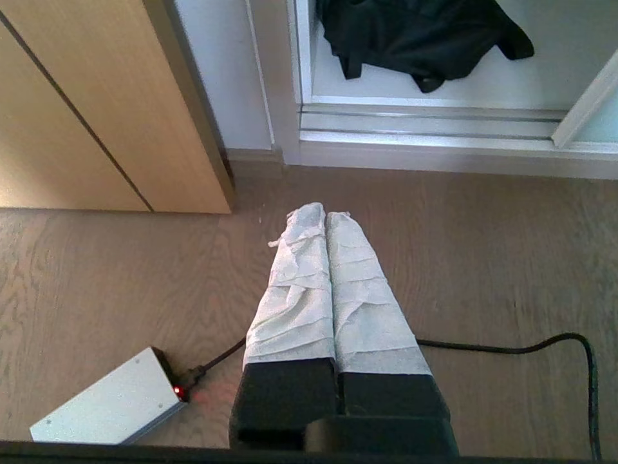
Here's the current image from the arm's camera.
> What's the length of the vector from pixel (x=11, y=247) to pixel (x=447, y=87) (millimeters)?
approx 923 mm
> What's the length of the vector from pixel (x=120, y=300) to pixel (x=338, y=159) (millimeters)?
approx 498 mm
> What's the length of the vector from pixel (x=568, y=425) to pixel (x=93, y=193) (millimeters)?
approx 870 mm
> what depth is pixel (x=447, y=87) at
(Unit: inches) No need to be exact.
Estimated at 33 in.
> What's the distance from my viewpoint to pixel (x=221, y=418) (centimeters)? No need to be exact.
65 cm from the camera.
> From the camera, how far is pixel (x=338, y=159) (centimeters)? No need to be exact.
Estimated at 85 cm.
